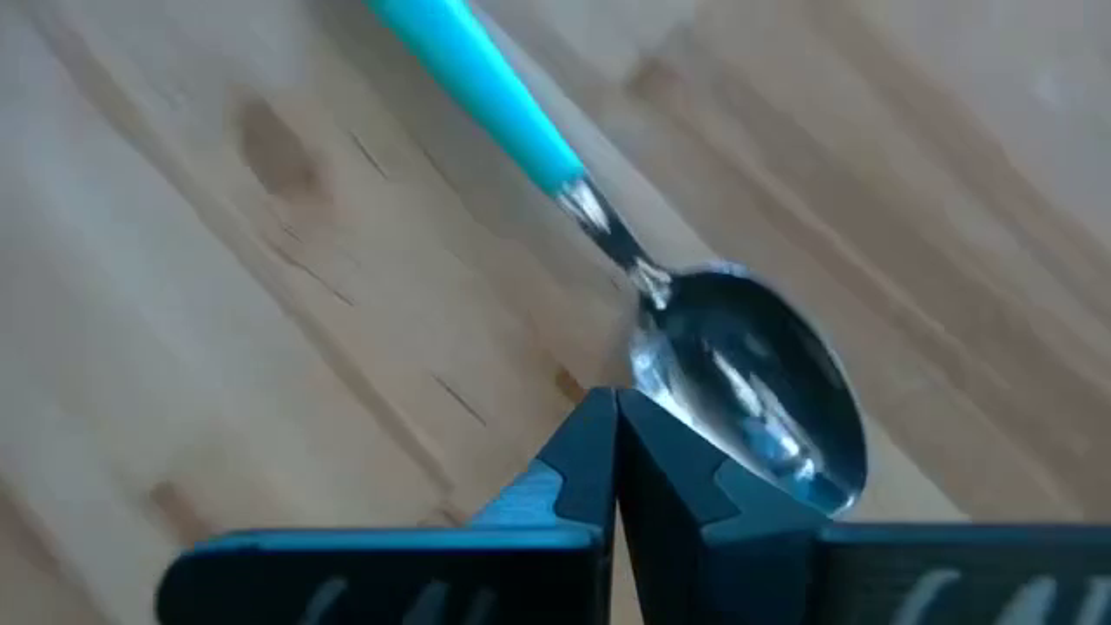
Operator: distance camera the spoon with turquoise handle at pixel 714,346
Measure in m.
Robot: ~0.125 m
